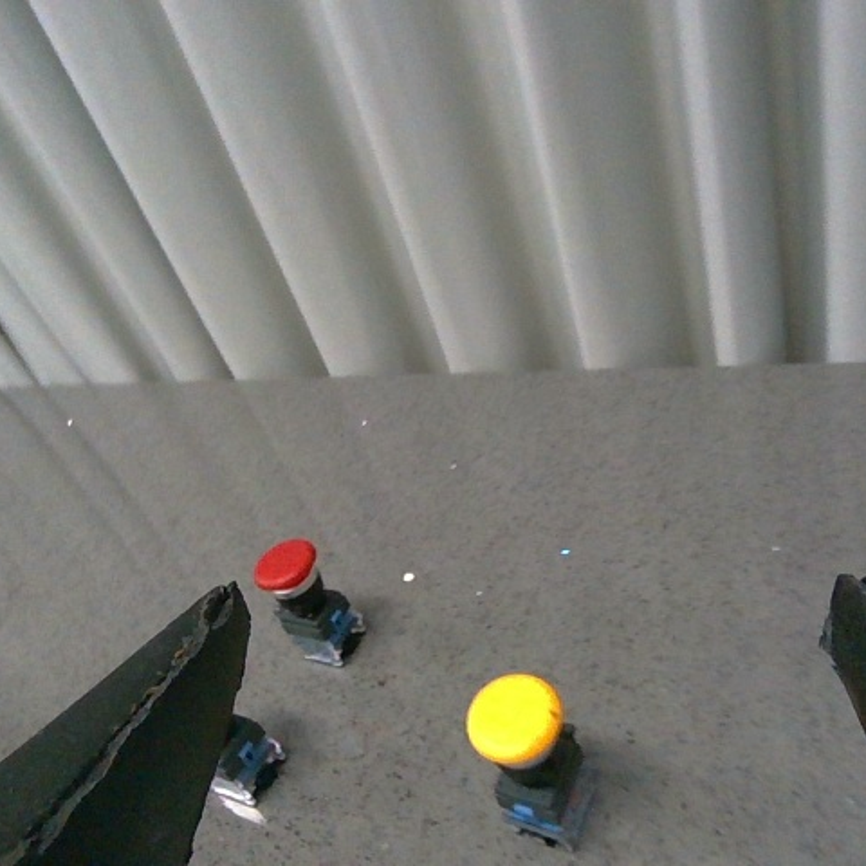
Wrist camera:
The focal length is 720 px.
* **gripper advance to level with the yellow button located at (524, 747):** 9.9 centimeters
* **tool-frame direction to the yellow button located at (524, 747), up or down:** down
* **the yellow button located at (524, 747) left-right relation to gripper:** right
